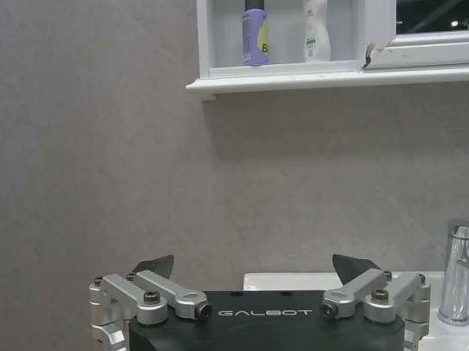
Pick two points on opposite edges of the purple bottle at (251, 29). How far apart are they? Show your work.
Actual span ≈ 4.0 cm
Edge pixels: (243, 30), (266, 28)
Span in the image = √((266 - 243)² + (30 - 28)²) = 23 px
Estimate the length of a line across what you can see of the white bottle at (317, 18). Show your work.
Actual span ≈ 3.5 cm
Edge pixels: (305, 18), (326, 18)
Span in the image = 326 - 305 = 21 px
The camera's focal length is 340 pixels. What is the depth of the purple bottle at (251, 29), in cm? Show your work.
Depth = focal length × actual span / span in the image = 340 × 4.0 / 23 = 59.1 cm
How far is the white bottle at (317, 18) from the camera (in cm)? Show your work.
Depth = focal length × actual span / span in the image = 340 × 3.5 / 21 = 56.7 cm
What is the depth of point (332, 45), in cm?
64.6
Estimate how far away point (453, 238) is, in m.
0.581
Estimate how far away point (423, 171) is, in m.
0.651
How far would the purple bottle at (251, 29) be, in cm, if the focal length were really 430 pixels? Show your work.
Depth = focal length × actual span / span in the image = 430 × 4.0 / 23 = 74.8 cm
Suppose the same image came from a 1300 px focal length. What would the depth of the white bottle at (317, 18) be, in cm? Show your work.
Depth = focal length × actual span / span in the image = 1300 × 3.5 / 21 = 216.7 cm
